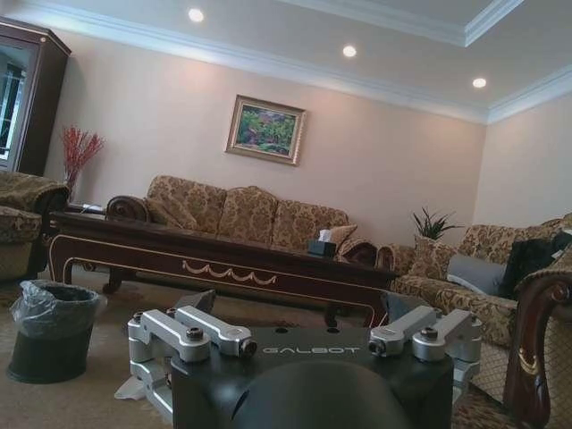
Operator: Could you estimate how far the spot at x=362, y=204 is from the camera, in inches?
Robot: Approximately 153.7 in.
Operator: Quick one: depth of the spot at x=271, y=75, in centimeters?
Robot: Approximately 383.6 cm.
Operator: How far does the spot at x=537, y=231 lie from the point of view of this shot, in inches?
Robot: Approximately 87.1 in.
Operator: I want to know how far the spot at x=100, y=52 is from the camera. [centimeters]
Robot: Approximately 362.5 cm.
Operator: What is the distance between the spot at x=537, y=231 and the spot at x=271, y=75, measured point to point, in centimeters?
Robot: Approximately 290.8 cm.
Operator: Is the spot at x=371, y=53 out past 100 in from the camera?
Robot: Yes.
